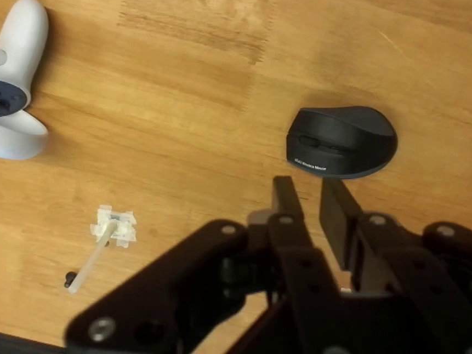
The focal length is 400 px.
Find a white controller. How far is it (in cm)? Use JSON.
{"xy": [3, 74], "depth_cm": 35.0}
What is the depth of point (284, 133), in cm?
39.8
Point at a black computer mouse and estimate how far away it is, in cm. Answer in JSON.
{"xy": [345, 137], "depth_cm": 35.4}
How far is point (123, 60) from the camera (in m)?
0.382
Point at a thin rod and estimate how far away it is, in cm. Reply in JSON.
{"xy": [93, 258], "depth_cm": 38.3}
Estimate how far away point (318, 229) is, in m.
0.426
